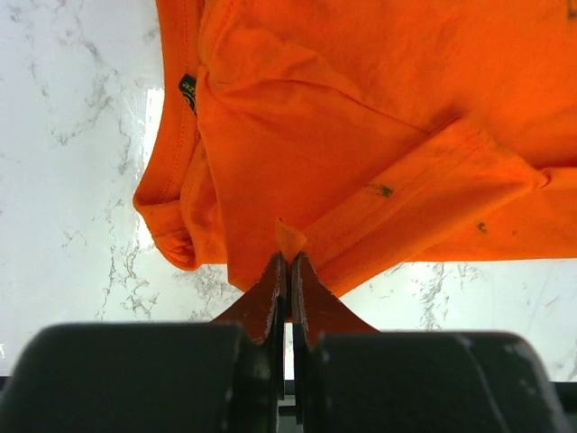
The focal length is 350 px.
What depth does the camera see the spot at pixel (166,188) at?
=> 19.4 centimeters
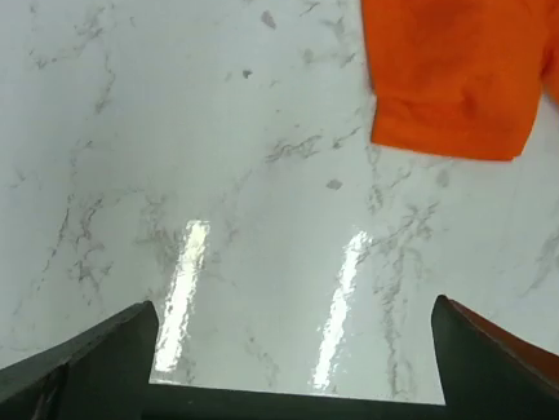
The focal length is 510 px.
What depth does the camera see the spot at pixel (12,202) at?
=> 24.6 centimeters
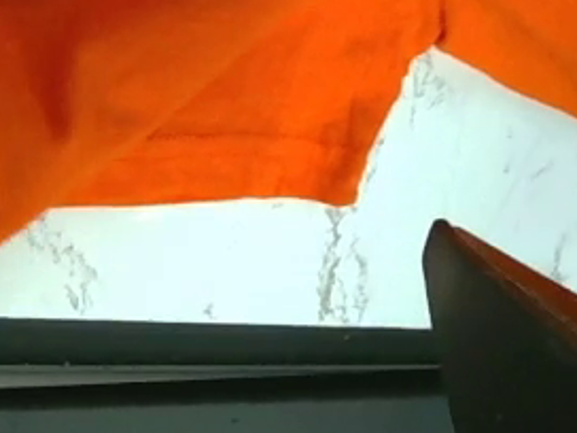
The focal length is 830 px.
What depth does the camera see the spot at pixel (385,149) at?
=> 29.1 centimeters
